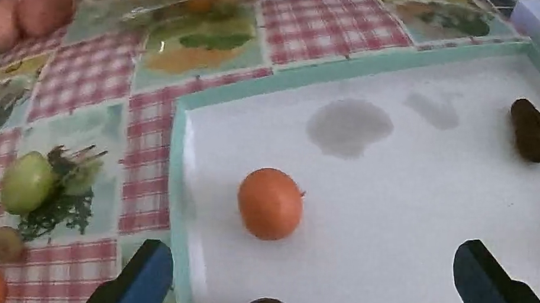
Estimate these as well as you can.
> From the camera's view, compared with the white tray at [431, 68], is the green fruit at [27, 182] right or left?
(a) left (b) right
a
> Compared to the orange fruit at [270, 204], is the white tray at [431, 68] more to the left or to the right in this photo?
(a) left (b) right
b
> To reach the small brown fruit at [8, 243], does the white tray at [431, 68] need to go left or right, judging by the image?
(a) right (b) left
b
